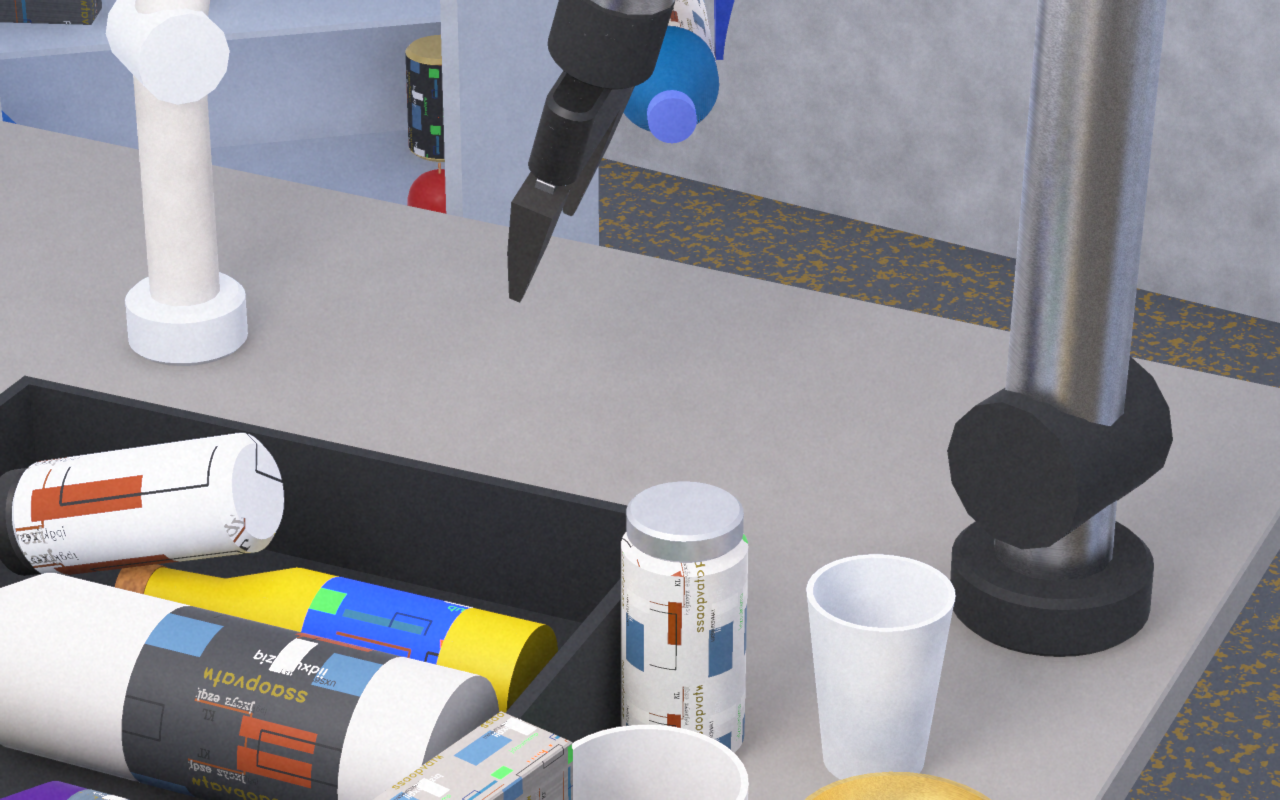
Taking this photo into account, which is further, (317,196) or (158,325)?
(317,196)

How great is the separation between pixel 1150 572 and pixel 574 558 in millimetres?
302

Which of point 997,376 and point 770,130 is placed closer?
point 997,376

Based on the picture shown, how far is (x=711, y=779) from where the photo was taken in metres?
1.41

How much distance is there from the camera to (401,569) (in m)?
1.72

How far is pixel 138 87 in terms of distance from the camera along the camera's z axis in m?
1.89

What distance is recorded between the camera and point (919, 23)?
406.3 cm

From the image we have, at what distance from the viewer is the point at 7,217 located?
7.053 ft

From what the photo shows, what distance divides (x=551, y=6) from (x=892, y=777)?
137.1 centimetres

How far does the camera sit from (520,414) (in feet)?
6.24

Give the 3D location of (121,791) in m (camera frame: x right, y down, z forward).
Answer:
(-0.251, 0.189, 1.549)

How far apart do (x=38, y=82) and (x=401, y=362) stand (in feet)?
4.28

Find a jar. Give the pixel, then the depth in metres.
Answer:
[685,611], 1.521 metres

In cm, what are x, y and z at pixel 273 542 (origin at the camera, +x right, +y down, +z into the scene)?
(-20.0, 7.8, 175.0)

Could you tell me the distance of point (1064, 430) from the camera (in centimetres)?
160.8

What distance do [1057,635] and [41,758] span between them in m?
0.52

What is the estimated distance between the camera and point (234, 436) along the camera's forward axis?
1.60 meters

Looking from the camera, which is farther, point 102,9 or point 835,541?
point 102,9
